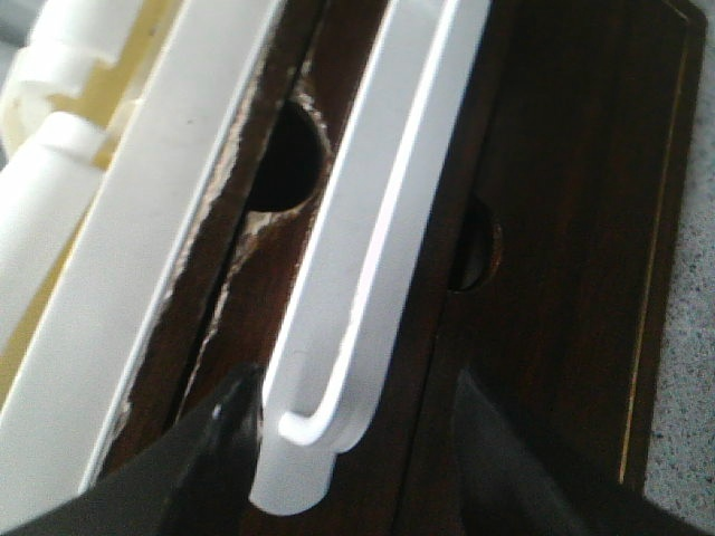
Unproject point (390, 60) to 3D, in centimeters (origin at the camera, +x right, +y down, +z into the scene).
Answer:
(1.0, -5.8, 17.3)

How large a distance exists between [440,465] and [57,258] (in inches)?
5.51

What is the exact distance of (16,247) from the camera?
15.7cm

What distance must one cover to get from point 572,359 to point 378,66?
13.9 centimetres

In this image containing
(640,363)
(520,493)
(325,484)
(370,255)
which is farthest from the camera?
(640,363)

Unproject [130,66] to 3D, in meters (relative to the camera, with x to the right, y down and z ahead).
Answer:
(-0.073, -0.058, 0.179)

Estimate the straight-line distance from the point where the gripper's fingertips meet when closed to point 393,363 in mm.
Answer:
70

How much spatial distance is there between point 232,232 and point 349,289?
4.1 centimetres

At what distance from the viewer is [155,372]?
6.24 inches

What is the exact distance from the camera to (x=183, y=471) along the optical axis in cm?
7.3

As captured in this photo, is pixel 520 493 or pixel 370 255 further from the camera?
pixel 370 255

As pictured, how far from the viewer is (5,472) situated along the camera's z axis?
0.146 m

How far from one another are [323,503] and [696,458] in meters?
0.151

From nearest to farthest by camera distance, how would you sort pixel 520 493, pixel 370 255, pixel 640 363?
pixel 520 493, pixel 370 255, pixel 640 363

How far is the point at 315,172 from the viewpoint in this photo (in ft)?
0.615

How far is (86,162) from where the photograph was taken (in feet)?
0.542

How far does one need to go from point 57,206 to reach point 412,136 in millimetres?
105

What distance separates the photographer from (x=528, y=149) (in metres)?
0.224

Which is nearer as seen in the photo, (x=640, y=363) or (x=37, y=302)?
(x=37, y=302)

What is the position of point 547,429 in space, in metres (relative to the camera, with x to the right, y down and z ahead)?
(0.030, 0.029, 0.088)

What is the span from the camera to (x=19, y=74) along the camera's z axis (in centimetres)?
18.1

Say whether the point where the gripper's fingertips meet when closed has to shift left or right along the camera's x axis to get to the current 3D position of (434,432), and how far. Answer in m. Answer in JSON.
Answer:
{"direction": "right", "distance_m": 0.027}

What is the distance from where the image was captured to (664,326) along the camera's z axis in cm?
24.7

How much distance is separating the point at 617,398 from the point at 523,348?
0.184 ft

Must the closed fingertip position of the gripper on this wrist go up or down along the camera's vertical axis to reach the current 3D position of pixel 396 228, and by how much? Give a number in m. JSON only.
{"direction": "up", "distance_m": 0.038}

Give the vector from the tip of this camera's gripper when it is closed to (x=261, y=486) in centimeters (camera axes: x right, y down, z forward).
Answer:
(-2.7, 3.6, 4.4)

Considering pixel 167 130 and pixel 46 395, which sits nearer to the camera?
pixel 46 395
